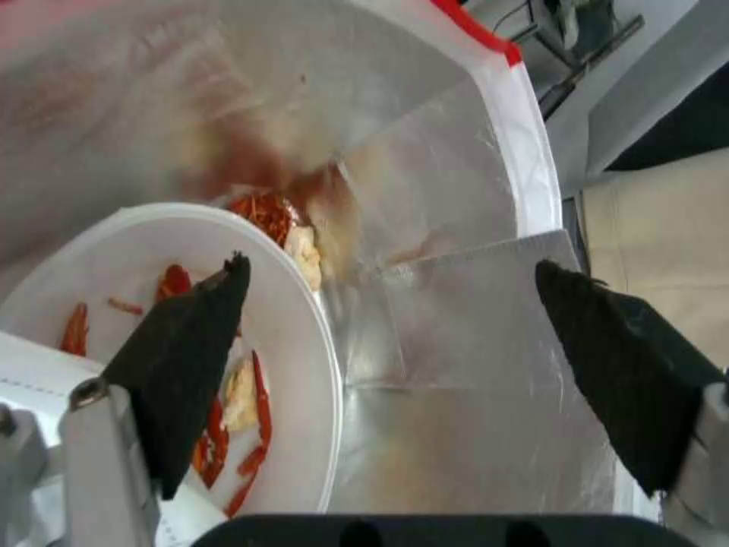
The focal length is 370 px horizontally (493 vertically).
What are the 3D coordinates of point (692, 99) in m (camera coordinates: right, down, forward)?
(1.011, -0.397, 1.126)

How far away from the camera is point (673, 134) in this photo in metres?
1.222

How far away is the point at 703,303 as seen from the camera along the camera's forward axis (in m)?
0.641

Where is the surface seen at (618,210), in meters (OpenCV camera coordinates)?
(0.525, -0.095, 0.756)

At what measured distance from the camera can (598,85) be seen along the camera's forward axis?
2196mm

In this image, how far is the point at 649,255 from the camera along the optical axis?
700mm

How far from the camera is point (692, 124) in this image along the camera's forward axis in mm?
1188

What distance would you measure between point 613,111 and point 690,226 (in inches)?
37.02

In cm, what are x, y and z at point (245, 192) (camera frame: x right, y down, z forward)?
(-11.9, -5.9, 36.7)

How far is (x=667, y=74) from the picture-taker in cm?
123.3

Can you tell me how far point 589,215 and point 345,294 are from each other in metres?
0.648

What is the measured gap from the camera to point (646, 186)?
73.7 centimetres

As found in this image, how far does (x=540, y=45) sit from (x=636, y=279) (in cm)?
125.2

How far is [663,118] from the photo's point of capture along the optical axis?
46.32 inches

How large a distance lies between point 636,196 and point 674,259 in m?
0.120

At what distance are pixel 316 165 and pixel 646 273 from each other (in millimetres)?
679

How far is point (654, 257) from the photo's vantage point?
27.34 inches

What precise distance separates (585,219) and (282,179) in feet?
2.301
